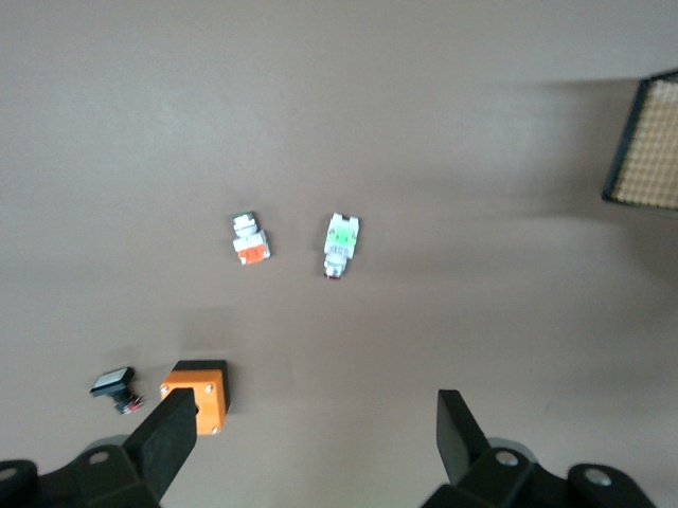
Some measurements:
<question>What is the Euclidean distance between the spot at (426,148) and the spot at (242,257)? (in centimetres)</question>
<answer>Roughly 27.4 cm</answer>
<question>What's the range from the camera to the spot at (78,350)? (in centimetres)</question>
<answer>Roughly 57.6 cm</answer>
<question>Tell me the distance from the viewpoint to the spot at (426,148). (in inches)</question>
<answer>Roughly 20.7 in</answer>
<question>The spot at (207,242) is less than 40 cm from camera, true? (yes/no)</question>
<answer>No</answer>
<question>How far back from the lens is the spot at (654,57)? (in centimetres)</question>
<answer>Roughly 51.1 cm</answer>
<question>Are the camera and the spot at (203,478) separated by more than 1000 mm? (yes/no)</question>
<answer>No</answer>
